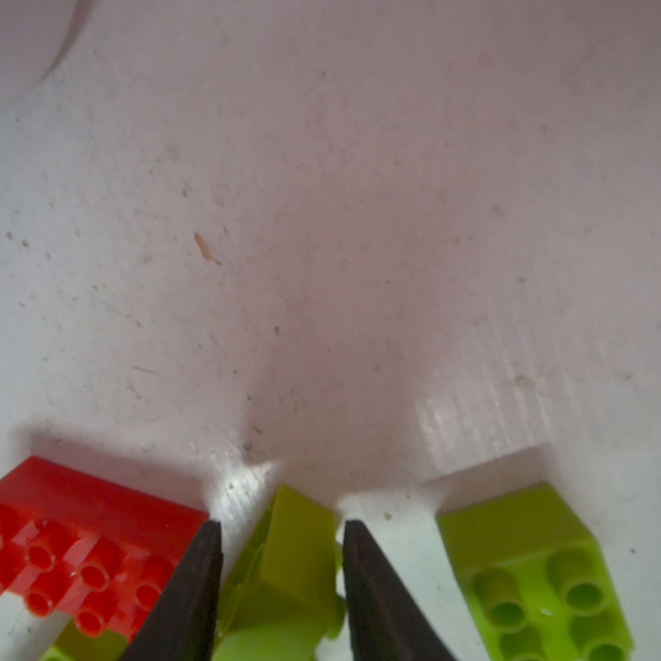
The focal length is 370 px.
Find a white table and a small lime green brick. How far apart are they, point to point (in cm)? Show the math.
White table: at (341, 229), depth ≈ 9.1 cm
Small lime green brick: at (531, 560), depth ≈ 8.5 cm
Offset across the image ≈ 8.4 cm
Depth offset = 9.1 - 8.5 = 0.6 cm
Total distance = √(offset across the image² + depth offset²) = √(8.4² + 0.6²) = 8.4 cm
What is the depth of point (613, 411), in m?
0.092
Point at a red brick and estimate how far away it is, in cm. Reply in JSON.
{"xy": [79, 543], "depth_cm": 10.7}
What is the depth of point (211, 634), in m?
0.082
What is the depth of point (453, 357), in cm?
9.5
